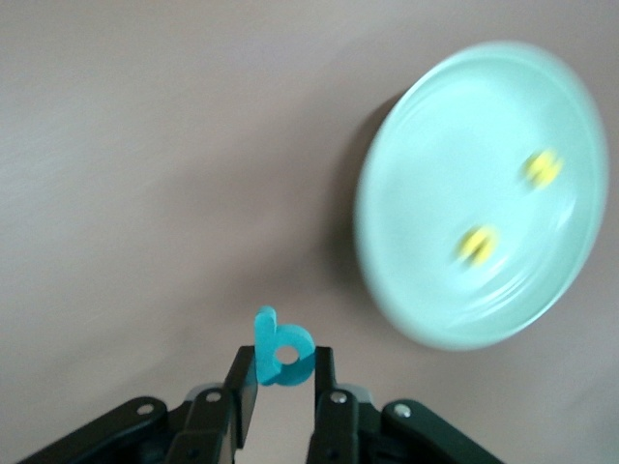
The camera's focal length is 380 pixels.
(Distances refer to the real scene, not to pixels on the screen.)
point (398, 374) to point (409, 265) dist	90 millimetres
point (409, 265) camera distance	259 millimetres
point (128, 405) camera depth	110 millimetres
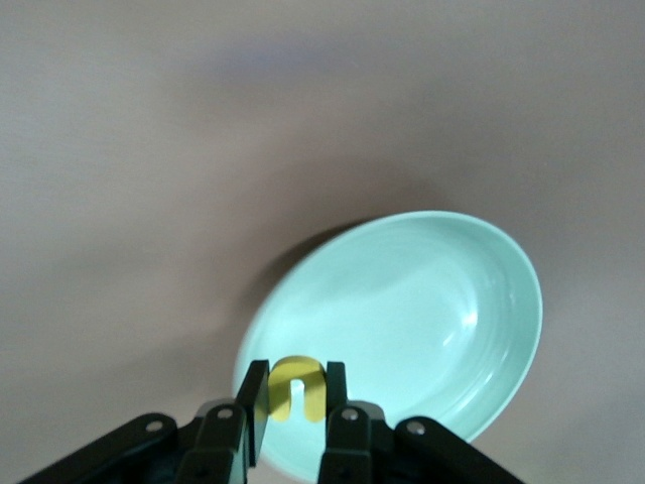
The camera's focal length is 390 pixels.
point (84, 152) to point (143, 212) dist	36 millimetres
point (285, 321) camera distance	222 millimetres
point (78, 393) camera depth	218 millimetres
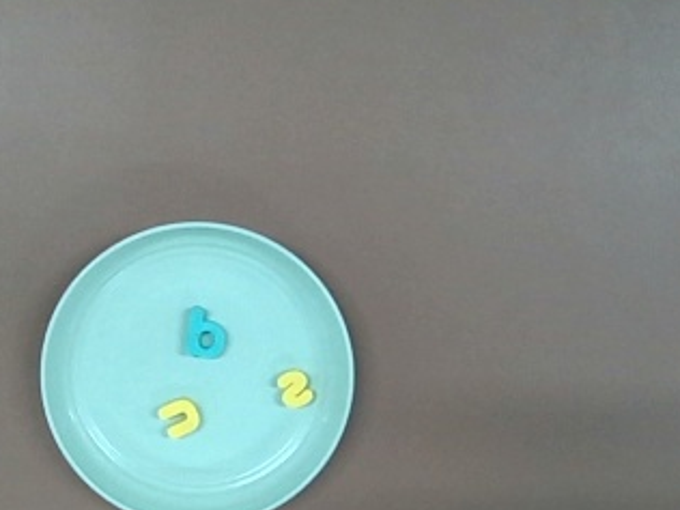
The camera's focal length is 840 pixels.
point (554, 287) to point (237, 474) dist	242 millimetres
point (237, 474) camera distance	540 millimetres
point (353, 261) camera depth	549 millimetres
